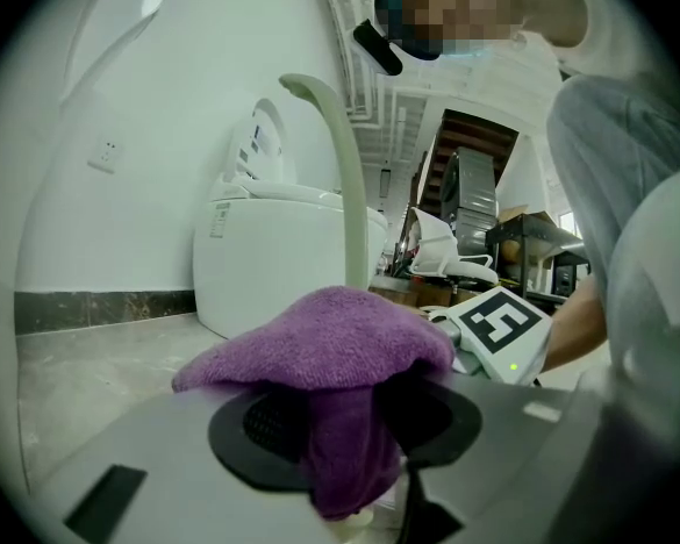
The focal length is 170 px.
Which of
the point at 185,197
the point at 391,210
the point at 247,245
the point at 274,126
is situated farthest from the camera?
the point at 391,210

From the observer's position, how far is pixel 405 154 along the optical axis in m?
2.86

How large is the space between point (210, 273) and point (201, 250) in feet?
0.28

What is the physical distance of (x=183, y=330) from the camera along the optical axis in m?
0.42

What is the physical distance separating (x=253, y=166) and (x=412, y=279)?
155.5cm

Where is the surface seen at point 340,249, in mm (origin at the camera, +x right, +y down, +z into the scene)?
(0, -57, 438)

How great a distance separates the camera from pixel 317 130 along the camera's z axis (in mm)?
1390

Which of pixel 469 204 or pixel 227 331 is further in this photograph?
pixel 469 204

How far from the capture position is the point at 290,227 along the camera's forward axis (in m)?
0.41

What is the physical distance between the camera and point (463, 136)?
1.99m

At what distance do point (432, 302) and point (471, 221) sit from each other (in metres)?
1.07

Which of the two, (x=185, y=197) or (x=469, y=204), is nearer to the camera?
(x=185, y=197)

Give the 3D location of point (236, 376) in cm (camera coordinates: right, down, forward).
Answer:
(-4.5, 4.6, 6.4)

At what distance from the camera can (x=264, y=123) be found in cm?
66.6

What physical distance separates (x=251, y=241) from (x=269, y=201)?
110mm

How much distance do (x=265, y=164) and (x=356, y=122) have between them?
2.41 m

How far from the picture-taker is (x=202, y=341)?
40.6 centimetres

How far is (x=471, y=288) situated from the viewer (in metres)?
1.37

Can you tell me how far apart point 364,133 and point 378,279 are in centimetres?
260.2

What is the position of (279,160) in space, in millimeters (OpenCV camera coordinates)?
(-320, -595, 823)

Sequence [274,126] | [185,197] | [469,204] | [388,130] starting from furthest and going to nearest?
[388,130] → [469,204] → [274,126] → [185,197]

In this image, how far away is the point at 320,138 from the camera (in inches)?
58.16

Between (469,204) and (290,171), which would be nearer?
(290,171)
